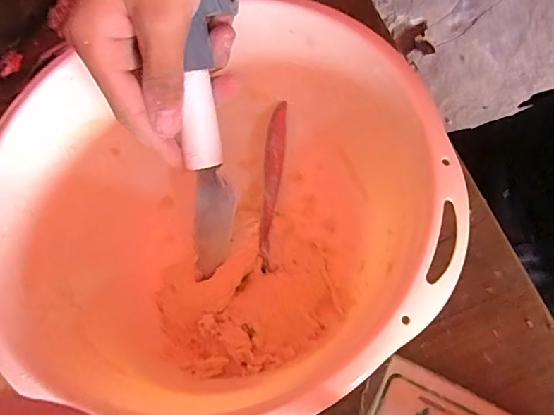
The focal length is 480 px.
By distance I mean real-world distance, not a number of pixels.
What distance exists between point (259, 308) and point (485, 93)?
3.521 feet

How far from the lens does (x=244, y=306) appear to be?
300 millimetres

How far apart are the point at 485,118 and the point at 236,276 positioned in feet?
3.286

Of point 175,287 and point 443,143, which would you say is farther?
point 175,287

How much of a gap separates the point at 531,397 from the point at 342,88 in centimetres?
21.7

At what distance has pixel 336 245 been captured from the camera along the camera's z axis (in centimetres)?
32.1

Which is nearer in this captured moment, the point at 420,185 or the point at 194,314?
the point at 420,185

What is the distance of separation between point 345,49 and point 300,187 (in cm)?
10.4

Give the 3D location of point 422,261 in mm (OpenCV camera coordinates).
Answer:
(66, 24, 212)

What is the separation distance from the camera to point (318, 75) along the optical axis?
0.307 m

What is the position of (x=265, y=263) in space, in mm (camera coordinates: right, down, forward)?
(-7, 37, 319)

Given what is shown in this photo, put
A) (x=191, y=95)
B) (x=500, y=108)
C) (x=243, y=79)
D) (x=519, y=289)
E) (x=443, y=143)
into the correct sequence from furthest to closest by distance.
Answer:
(x=500, y=108) > (x=243, y=79) > (x=519, y=289) > (x=191, y=95) > (x=443, y=143)

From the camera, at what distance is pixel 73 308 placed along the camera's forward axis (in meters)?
0.284

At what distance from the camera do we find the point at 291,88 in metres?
0.334

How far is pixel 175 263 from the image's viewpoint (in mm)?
343

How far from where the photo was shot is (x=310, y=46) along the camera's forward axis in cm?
29.2

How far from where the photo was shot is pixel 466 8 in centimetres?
128.4

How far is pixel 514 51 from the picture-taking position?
3.937 ft

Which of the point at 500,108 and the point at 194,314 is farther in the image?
the point at 500,108

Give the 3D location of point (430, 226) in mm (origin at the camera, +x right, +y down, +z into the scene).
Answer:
(72, 9, 219)

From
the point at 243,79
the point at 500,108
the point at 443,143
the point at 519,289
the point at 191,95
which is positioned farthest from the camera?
the point at 500,108

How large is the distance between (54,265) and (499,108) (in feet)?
3.565
